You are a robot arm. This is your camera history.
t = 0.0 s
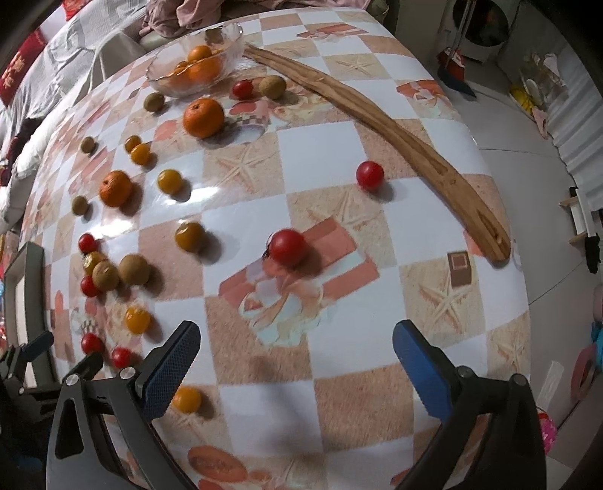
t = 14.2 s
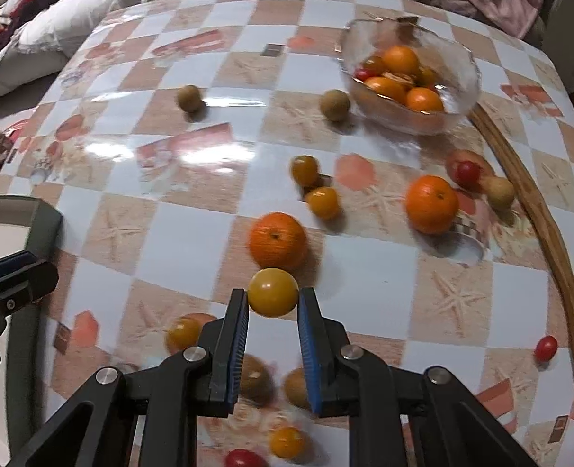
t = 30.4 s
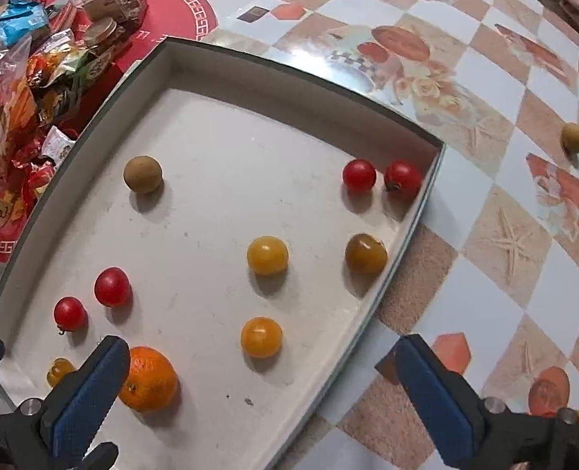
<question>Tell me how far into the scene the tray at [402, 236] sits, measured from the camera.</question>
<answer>157 millimetres.</answer>
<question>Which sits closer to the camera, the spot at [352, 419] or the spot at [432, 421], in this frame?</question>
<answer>The spot at [432, 421].</answer>
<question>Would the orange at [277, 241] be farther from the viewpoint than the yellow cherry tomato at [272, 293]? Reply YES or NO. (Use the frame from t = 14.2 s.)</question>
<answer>YES.</answer>
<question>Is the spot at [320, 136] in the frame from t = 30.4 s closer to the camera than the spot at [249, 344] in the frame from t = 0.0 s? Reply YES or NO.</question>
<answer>NO.</answer>
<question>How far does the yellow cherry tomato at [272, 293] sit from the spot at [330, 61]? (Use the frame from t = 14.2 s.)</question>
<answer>247 millimetres.</answer>
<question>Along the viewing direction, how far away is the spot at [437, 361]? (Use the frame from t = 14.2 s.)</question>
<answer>161 millimetres.</answer>
